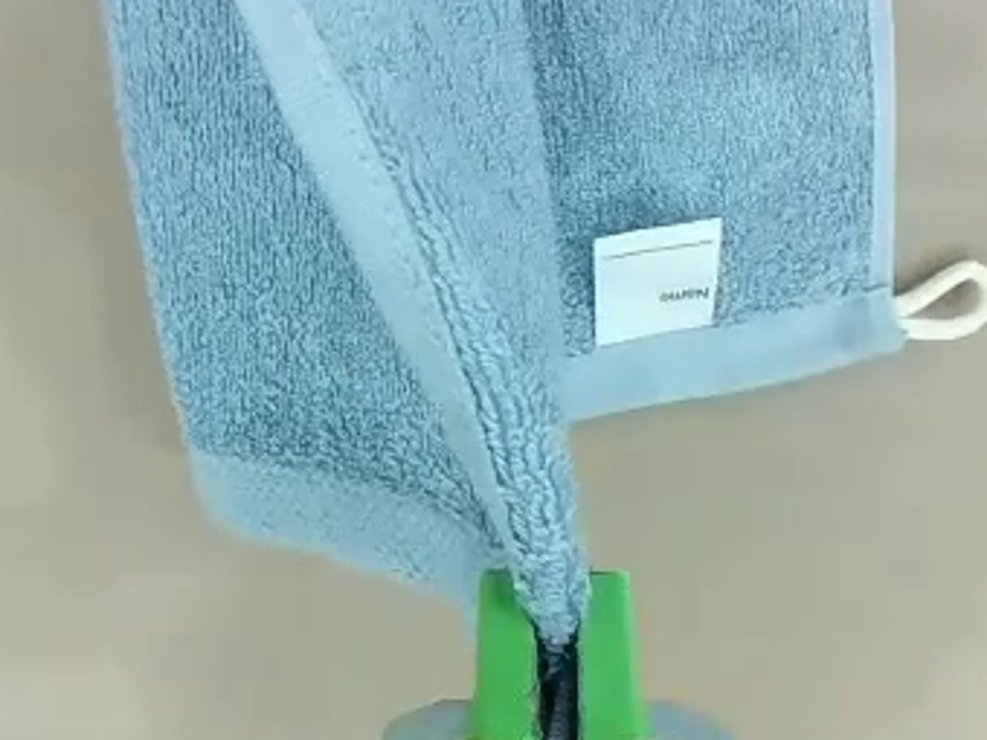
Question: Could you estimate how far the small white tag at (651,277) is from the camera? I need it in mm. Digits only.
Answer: 254

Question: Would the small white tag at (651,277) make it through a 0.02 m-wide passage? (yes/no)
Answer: No

